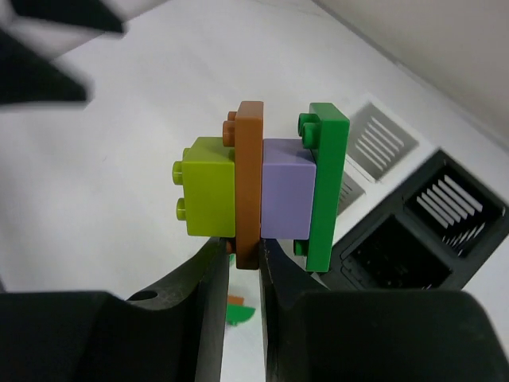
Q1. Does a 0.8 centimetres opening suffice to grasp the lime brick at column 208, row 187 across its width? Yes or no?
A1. No.

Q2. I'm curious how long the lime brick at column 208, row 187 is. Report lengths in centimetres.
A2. 4.2 centimetres.

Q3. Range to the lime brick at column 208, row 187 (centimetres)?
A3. 11.6 centimetres.

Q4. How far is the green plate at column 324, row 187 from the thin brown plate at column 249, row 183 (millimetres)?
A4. 27 millimetres.

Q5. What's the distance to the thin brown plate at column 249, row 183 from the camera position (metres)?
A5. 0.114 metres.

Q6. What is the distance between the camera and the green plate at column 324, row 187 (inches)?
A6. 4.5 inches.

